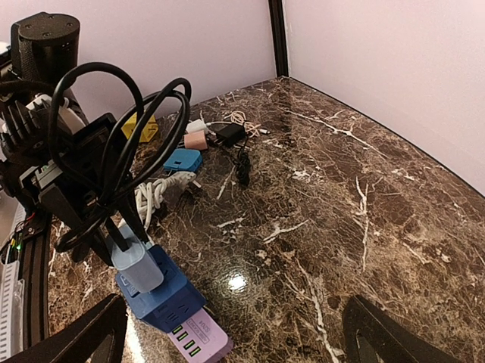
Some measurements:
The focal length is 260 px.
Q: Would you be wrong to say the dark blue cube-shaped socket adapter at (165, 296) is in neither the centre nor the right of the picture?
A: No
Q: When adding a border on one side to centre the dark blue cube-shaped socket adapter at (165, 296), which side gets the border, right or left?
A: Left
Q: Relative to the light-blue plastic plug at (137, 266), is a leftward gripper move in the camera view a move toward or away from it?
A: Toward
